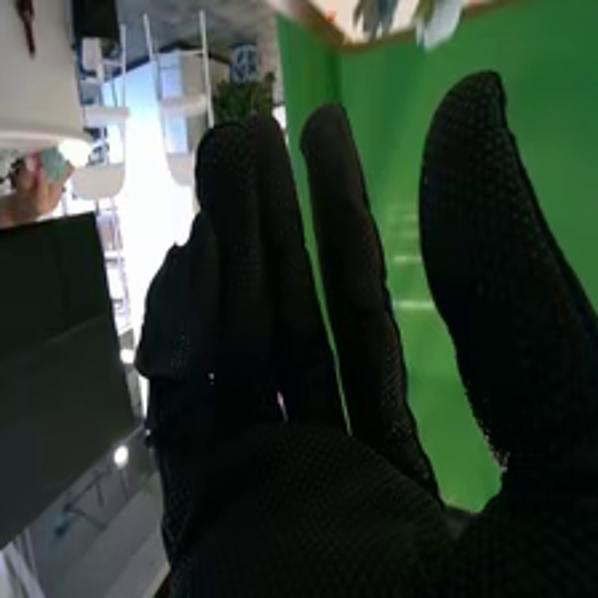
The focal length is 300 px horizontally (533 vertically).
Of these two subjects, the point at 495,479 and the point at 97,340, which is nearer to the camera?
the point at 97,340

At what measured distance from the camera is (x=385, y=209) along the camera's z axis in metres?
1.32

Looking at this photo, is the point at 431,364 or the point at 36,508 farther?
the point at 431,364

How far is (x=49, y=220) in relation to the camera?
715 millimetres

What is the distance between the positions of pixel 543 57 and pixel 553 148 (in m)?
0.18

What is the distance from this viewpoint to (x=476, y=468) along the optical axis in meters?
1.28

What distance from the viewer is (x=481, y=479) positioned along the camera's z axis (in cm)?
127.9

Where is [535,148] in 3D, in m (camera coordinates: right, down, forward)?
(0.822, -0.294, 1.052)

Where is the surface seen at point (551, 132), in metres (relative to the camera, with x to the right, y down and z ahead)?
(0.858, -0.318, 1.028)

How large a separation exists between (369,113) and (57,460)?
1239 millimetres

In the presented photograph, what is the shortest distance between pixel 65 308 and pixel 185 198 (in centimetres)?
220.3

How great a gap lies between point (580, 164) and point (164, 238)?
3008mm

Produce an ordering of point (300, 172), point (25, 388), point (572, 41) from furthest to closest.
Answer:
point (300, 172) → point (572, 41) → point (25, 388)

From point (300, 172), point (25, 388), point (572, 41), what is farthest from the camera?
point (300, 172)

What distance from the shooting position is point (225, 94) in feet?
9.20

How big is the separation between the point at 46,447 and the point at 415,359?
4.194 feet

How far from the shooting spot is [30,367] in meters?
0.67

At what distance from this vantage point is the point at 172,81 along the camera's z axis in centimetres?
272.0

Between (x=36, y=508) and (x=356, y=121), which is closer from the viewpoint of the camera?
(x=36, y=508)

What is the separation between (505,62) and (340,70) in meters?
0.62

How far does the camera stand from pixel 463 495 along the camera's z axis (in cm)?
131.6

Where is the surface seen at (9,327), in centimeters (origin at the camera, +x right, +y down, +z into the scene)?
(-62.7, 3.7, 64.2)

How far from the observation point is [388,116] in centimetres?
125.9
